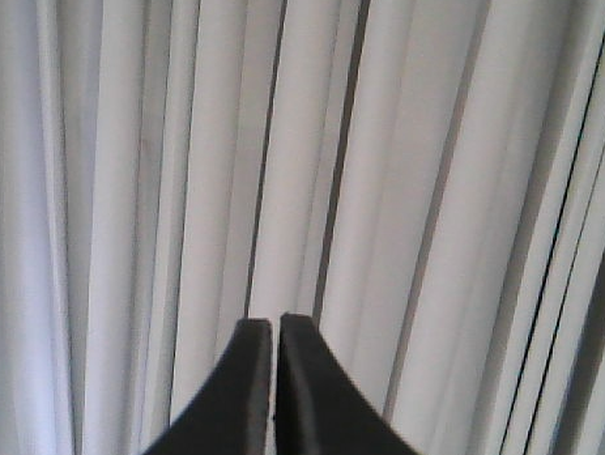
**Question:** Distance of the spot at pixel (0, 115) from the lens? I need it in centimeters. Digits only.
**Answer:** 83

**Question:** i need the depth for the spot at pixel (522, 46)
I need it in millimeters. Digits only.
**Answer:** 845

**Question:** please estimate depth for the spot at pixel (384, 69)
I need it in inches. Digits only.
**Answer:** 33

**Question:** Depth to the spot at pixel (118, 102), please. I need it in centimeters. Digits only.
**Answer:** 85

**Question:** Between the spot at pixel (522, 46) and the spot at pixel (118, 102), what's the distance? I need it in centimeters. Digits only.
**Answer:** 53

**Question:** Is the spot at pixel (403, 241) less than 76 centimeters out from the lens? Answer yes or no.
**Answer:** No

